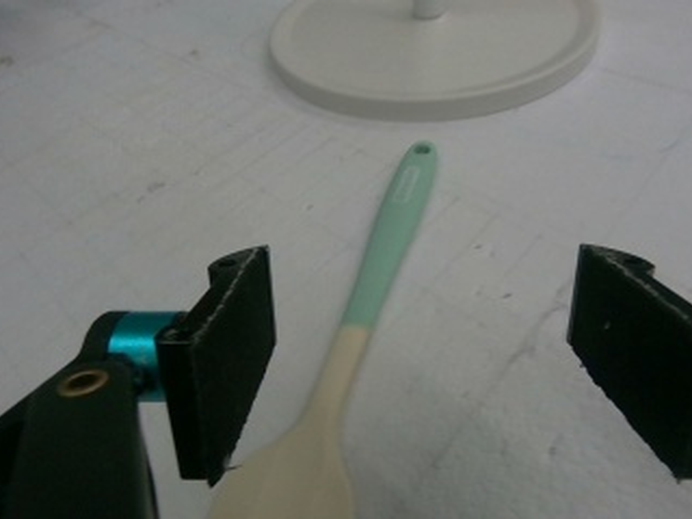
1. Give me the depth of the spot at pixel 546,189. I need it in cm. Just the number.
20.0
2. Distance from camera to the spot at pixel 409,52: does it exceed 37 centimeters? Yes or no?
no
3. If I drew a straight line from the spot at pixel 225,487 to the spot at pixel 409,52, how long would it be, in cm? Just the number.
23.3
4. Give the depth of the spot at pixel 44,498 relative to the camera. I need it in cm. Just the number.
4.7
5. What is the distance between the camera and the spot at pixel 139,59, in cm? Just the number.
33.8
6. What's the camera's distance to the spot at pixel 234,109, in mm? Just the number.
274
